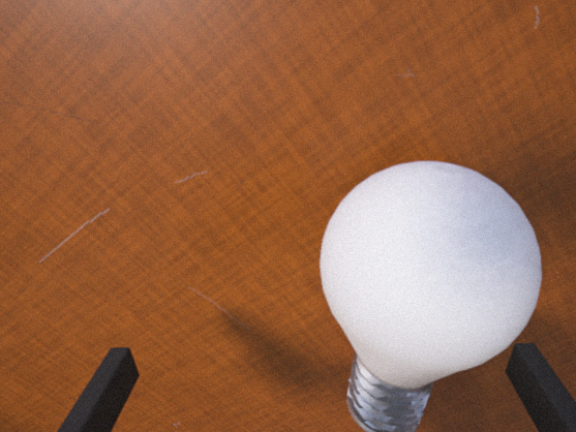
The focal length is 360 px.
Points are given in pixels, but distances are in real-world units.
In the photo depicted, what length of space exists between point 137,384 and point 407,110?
16.2 centimetres

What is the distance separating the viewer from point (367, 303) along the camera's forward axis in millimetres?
76

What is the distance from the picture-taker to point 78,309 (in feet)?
0.490

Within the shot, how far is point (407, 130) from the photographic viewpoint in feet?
0.351

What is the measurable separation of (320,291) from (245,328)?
35 millimetres

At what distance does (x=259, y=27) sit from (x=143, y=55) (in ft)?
0.111

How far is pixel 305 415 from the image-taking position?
0.168 metres

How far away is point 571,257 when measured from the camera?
121mm

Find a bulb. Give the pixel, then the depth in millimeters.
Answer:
[425, 284], 69 millimeters

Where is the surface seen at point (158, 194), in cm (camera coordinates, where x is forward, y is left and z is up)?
(12.4, 4.3, 0.7)

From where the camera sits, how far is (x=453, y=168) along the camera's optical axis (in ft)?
0.272

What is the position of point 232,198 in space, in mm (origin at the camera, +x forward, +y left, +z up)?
(122, 18, 6)

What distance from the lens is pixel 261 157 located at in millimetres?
115

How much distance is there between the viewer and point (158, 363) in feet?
0.524
